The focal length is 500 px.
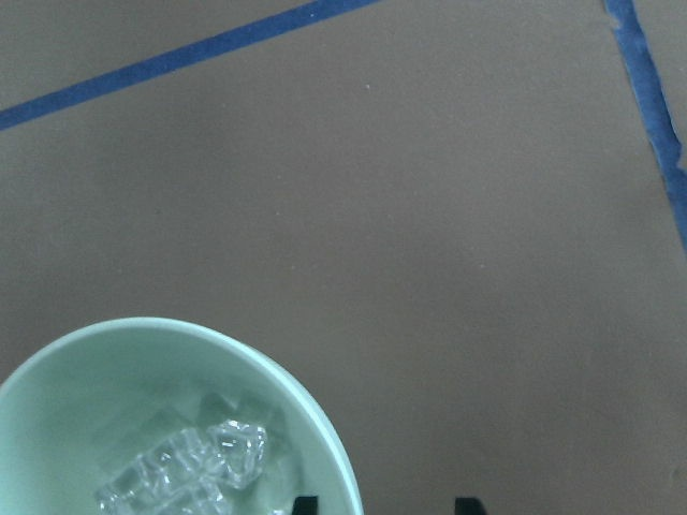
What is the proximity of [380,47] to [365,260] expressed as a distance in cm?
8.8

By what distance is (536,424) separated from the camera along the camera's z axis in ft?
0.575

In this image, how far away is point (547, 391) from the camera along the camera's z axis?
6.92 inches

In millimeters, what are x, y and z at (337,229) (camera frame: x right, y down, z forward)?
(-3, -11, 199)

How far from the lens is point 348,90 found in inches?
8.09

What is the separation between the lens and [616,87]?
183 millimetres

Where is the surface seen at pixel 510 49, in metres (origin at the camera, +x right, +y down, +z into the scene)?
(0.064, -0.080, 0.193)

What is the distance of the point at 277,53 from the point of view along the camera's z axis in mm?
215

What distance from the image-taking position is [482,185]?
0.189m

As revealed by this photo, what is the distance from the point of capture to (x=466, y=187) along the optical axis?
0.625 ft

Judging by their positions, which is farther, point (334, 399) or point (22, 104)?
point (22, 104)

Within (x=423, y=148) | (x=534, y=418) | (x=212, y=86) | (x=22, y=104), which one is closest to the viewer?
(x=534, y=418)

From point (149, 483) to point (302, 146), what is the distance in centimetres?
14.7

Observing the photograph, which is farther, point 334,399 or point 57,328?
point 57,328

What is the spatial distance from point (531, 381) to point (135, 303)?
163 mm

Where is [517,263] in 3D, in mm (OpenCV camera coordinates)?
(64, 3, 183)

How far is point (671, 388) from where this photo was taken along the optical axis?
16.8 centimetres

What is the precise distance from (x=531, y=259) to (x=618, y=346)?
1.64 inches

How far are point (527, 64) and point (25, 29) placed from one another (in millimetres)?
239

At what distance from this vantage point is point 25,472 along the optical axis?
0.566 feet

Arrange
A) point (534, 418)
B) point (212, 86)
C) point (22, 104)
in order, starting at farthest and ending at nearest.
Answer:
point (22, 104), point (212, 86), point (534, 418)

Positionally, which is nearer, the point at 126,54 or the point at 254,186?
the point at 254,186

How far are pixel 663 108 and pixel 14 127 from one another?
0.282 metres
